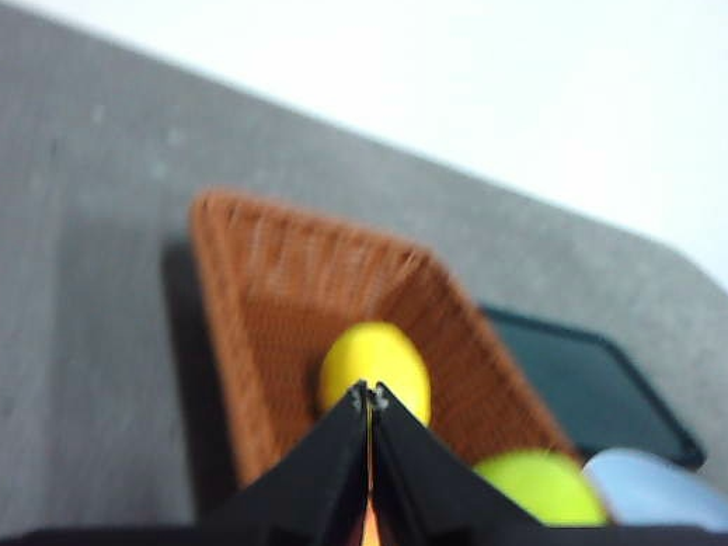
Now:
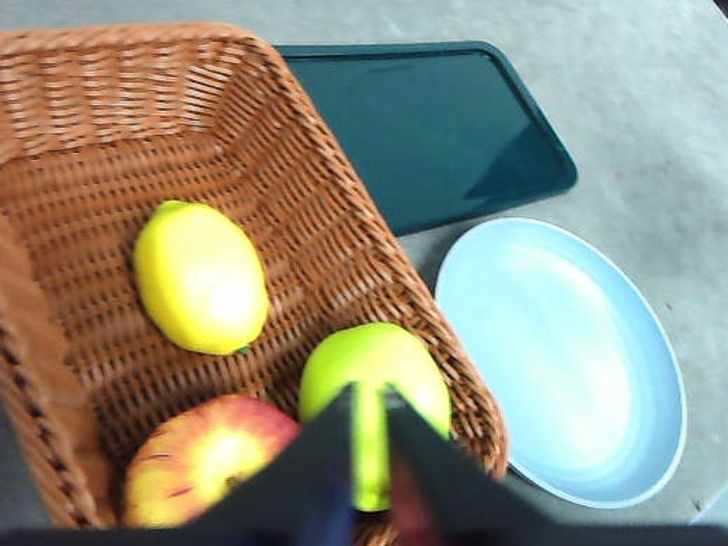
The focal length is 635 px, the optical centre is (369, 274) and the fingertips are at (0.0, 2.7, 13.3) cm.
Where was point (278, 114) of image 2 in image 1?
[440, 309]
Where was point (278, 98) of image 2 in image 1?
[442, 298]
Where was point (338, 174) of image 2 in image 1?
[488, 352]
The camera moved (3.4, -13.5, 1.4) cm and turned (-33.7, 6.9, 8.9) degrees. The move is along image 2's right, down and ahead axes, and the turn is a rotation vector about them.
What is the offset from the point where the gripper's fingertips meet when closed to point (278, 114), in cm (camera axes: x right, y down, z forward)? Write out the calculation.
Match in image 1: (440, 309)
Lens distortion: small
Without the rotation = (440, 309) rotated by (33.7, -6.9, -8.9) degrees = (339, -106)
Shift in y = -106 - 114 = -220 px
Pixels from centre = -106 - 274 = -380 px
Depth = (focal length * move down - pixels from centre * move ahead) / shift = (635 * (-13.5) - (-380) * 1.4) / (-220) = (-8572.5 - (-532)) / (-220) = -8040.5 / (-220) = 36.5 cm
Right of the camera = (x - centre x) * depth / focal length = (278 - 369) * 36.5 / 635 = -5.2 cm
Down from the camera = (y - centre y) * depth / focal length = (114 - 274) * 36.5 / 635 = -9.2 cm
Offset = (right, down, depth) - fingertips = (-5.2, -9.2, 36.5) - (0.0, 2.7, 13.3) = (-5.2, -11.9, 23.2) cm
Between the fingers? no
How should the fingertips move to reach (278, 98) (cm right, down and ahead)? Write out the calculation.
Match in image 1: (442, 298)
Lens distortion: small
Without the rotation = (442, 298) rotated by (33.7, -6.9, -8.9) degrees = (339, -121)
Shift in y = -121 - 98 = -219 px
Pixels from centre = -121 - 274 = -395 px
Depth = (focal length * move down - pixels from centre * move ahead) / shift = (635 * (-13.5) - (-395) * 1.4) / (-219) = (-8572.5 - (-553)) / (-219) = -8019.5 / (-219) = 36.6 cm
Right of the camera = (x - centre x) * depth / focal length = (278 - 369) * 36.6 / 635 = -5.2 cm
Down from the camera = (y - centre y) * depth / focal length = (98 - 274) * 36.6 / 635 = -10.1 cm
Offset = (right, down, depth) - fingertips = (-5.2, -10.1, 36.6) - (0.0, 2.7, 13.3) = (-5.2, -12.8, 23.3) cm
Between the fingers? no
